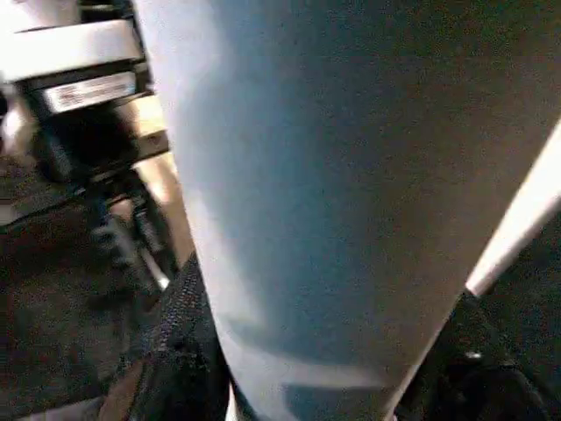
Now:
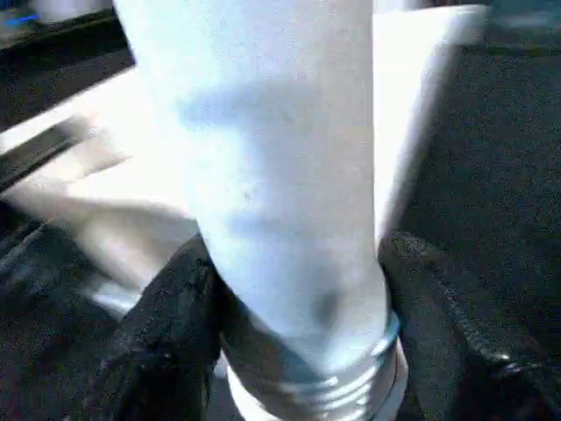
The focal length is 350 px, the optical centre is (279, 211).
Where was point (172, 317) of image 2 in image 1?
on the gripper
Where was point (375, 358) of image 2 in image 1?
out of view
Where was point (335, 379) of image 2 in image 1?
out of view
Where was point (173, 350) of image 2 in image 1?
on the gripper
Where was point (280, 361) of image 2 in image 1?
out of view
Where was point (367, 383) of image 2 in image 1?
out of view
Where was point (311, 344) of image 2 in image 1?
out of view
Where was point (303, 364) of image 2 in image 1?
out of view
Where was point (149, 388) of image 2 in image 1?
on the gripper
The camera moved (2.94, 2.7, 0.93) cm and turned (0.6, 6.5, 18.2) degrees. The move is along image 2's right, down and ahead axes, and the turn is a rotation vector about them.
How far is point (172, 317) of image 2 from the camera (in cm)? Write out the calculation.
Match in image 1: it moves with the camera, so can't triangulate
Estimated depth ≈ 6.7 cm
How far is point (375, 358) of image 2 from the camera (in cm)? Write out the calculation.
Match in image 1: out of view, so can't triangulate
Estimated depth ≈ 8.3 cm
